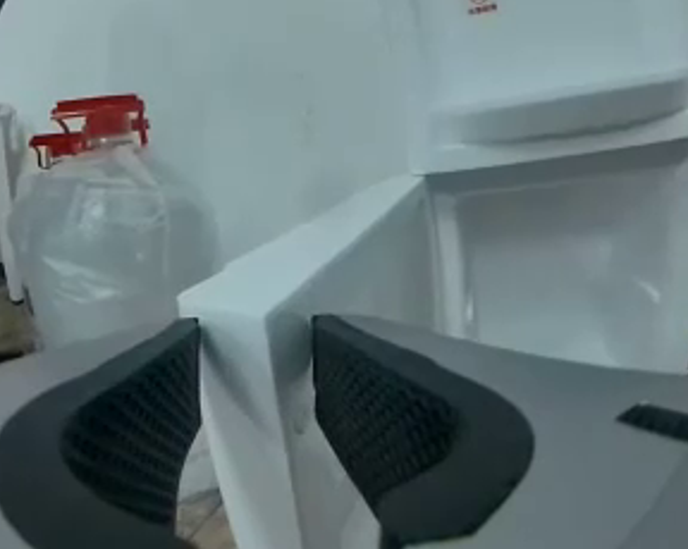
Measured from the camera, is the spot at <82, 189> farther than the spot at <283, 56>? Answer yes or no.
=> No
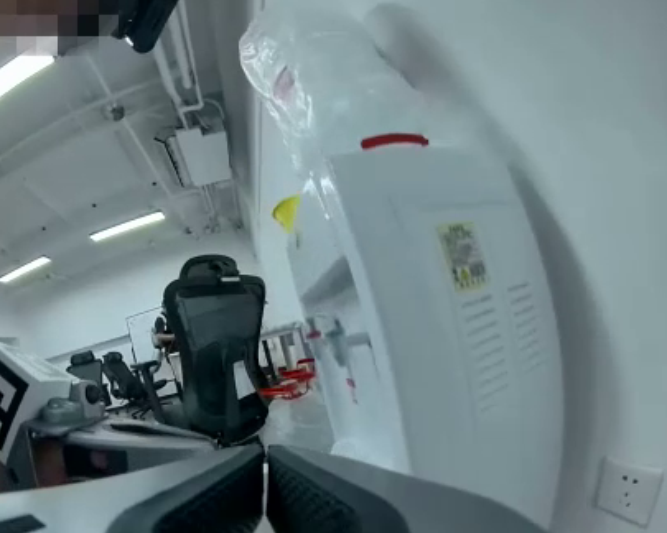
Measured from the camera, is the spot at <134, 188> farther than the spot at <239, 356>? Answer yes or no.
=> Yes
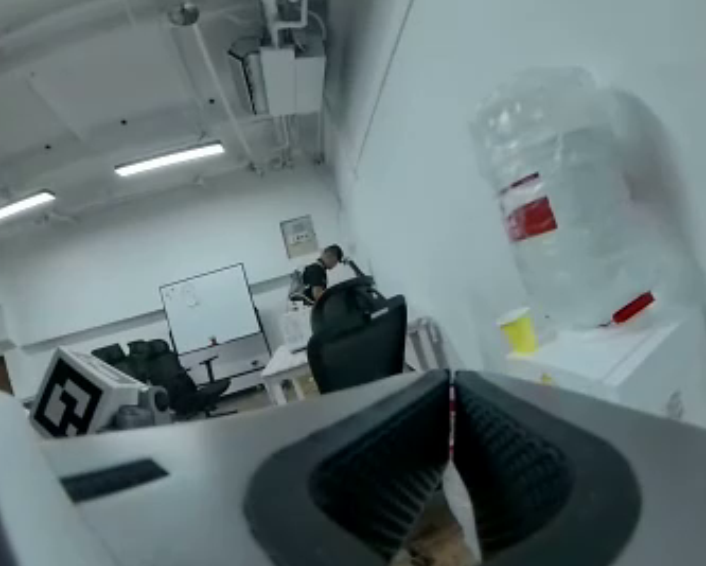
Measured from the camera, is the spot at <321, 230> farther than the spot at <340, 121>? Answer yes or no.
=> Yes
